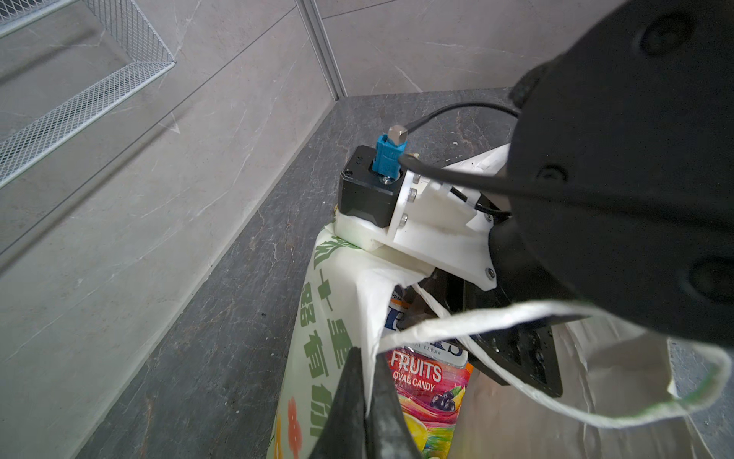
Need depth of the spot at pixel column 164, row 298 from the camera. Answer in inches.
18.6 in

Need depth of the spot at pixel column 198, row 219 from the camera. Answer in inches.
19.9 in

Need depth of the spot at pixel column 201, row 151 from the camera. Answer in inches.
19.5 in

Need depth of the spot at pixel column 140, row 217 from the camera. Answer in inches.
16.8 in

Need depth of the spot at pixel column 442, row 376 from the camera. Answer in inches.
8.1 in

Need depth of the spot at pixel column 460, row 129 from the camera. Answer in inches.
21.2 in

